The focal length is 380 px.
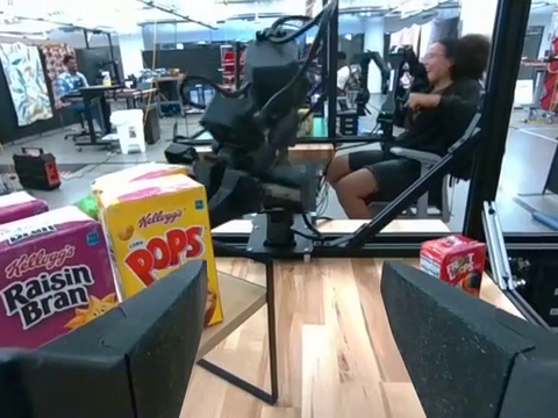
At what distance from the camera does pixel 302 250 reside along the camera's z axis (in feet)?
2.378

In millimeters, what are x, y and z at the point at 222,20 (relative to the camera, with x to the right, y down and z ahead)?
(-677, -2260, 4481)

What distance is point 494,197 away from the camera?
2.260 ft

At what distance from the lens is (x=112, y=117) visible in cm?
476.7

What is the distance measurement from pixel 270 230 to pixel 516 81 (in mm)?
485

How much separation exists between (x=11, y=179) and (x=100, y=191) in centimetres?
425.5

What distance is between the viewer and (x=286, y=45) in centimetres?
41.1

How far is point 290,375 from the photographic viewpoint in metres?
0.457

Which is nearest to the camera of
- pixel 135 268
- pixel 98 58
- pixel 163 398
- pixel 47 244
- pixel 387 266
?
pixel 163 398

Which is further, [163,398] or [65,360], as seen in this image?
[163,398]

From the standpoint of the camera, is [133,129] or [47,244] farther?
[133,129]

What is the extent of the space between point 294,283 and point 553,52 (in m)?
5.413

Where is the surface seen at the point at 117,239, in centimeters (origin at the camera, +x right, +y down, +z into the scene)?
(-11.2, 2.1, 25.7)

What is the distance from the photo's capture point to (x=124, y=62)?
4.779 meters

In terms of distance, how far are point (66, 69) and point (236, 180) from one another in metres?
5.058

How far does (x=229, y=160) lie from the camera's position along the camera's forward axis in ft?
1.351

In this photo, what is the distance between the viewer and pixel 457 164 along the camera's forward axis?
667 millimetres
